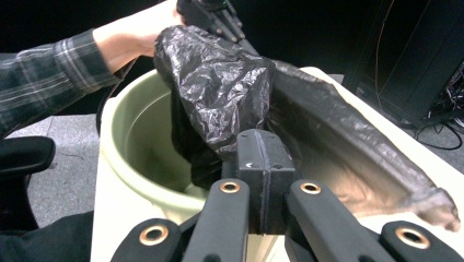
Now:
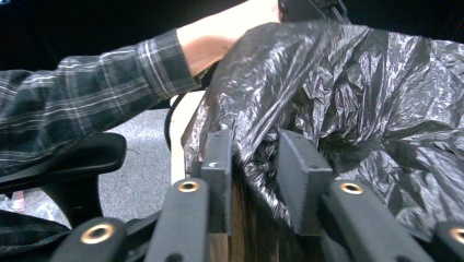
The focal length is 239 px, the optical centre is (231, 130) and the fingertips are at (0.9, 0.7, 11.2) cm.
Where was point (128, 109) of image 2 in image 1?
[51, 103]
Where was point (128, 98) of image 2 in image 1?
[50, 92]
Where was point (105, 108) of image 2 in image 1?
[27, 102]
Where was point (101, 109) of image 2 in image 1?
[22, 103]
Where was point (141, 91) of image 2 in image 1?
[63, 85]
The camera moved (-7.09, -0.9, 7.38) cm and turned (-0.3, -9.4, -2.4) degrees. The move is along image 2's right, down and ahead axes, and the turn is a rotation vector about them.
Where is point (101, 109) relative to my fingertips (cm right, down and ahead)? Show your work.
Match in image 1: (22, 103)
Lens distortion: too large to triangulate
Depth by eye ≈ 30.8 cm
Right of the camera ≈ -17.0 cm
Down from the camera ≈ -2.7 cm
Offset = (right, down, depth) - fingertips = (-17.0, -2.7, 30.8) - (0.9, 0.7, 11.2) = (-17.9, -3.4, 19.6) cm
Is that point where the fingertips would close? no
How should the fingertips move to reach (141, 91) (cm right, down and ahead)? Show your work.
Match in image 1: (63, 85)
Lens distortion: too large to triangulate
Depth by eye ≈ 30.6 cm
Right of the camera = (x - centre x) × depth / focal length = (141 - 231) × 30.6 / 239 = -11.5 cm
Down from the camera = (y - centre y) × depth / focal length = (91 - 130) × 30.6 / 239 = -5.0 cm
Offset = (right, down, depth) - fingertips = (-11.5, -5.0, 30.6) - (0.9, 0.7, 11.2) = (-12.4, -5.7, 19.4) cm
Is that point where the fingertips would close? no
